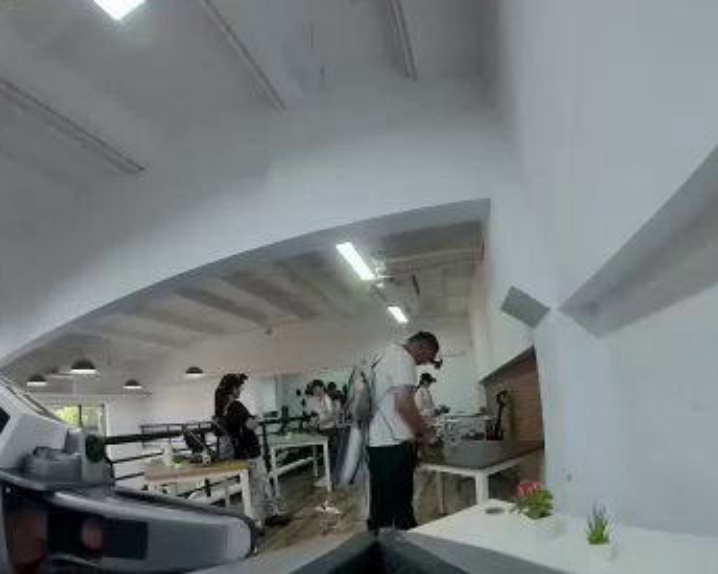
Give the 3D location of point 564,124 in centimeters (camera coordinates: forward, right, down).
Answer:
(96.1, 67.4, -59.6)

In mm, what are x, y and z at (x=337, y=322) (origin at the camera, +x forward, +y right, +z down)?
(5561, -388, 611)

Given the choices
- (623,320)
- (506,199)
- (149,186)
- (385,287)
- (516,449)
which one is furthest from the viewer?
(385,287)

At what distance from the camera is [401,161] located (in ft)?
6.163

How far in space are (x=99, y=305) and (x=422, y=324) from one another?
5.004 meters

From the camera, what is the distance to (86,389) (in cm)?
486.7

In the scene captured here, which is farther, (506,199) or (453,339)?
(453,339)

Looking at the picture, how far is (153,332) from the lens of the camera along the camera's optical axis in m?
5.347

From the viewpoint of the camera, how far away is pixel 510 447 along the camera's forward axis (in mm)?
1851

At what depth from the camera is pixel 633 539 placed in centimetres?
41.3

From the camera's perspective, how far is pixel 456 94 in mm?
1951

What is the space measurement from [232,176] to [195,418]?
4.350m

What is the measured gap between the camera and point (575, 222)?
1.001m

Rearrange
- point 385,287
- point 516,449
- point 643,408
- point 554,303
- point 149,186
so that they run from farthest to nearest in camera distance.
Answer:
1. point 385,287
2. point 149,186
3. point 516,449
4. point 554,303
5. point 643,408

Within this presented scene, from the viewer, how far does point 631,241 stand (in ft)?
2.196

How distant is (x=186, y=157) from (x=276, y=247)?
140.8 centimetres

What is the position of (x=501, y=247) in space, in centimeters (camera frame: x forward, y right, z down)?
(149.3, 68.8, -21.6)

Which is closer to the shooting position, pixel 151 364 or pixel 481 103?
pixel 481 103

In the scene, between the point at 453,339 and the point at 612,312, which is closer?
the point at 612,312

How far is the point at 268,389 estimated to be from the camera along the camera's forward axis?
5.180 m

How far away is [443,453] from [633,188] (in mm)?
1920

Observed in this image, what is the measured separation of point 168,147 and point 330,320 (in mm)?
3657

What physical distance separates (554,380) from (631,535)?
2.773 ft
